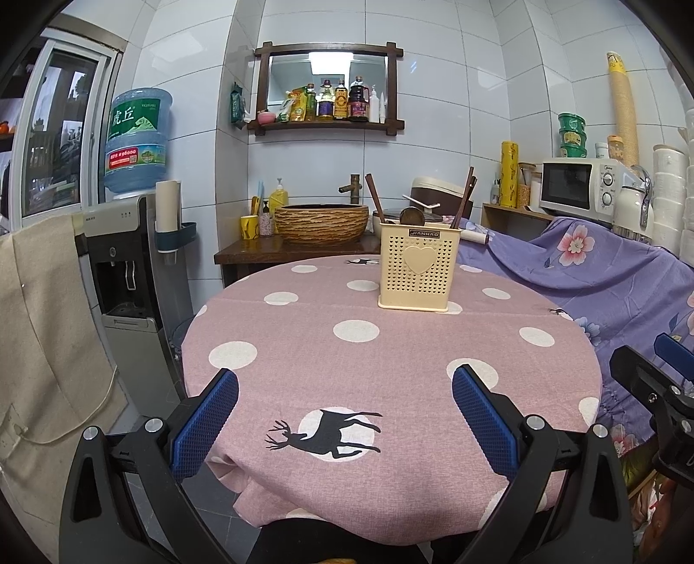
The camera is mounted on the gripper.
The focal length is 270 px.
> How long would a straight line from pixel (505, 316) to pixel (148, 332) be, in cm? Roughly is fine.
about 105 cm
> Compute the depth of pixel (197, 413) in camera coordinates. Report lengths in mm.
about 72 mm
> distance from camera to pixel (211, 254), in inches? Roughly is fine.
about 37 in
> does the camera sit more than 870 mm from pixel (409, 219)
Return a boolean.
false
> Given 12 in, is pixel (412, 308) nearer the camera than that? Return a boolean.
false
